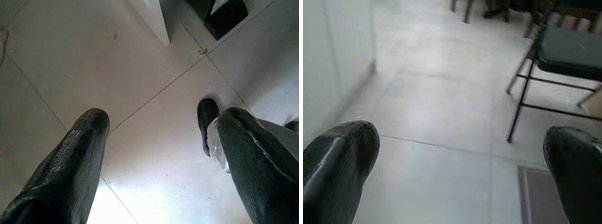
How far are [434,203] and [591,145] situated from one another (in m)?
0.856

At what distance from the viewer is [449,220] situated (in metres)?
0.836

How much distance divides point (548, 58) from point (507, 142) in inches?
14.83

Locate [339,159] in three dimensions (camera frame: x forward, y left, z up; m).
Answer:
(0.068, 0.030, -0.013)

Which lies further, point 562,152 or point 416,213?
point 416,213

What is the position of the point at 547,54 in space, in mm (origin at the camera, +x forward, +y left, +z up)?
(1053, -374, 226)

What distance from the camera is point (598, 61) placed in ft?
3.423

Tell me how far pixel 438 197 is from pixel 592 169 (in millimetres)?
867

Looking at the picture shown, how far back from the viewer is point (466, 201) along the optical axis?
89.2cm

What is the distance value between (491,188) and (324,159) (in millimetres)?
931

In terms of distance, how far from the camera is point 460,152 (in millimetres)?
1063

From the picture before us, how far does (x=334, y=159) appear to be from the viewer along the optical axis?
67mm

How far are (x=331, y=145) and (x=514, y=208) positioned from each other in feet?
3.006

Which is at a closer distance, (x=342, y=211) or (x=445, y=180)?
(x=342, y=211)

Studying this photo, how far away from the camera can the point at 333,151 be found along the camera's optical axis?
2.72 inches

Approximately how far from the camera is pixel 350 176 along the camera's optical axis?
7.4 cm

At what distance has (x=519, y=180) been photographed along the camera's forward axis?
98.2 cm

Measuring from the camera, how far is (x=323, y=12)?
0.900 m

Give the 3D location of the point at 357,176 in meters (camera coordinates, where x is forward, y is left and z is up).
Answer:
(0.081, 0.030, -0.021)
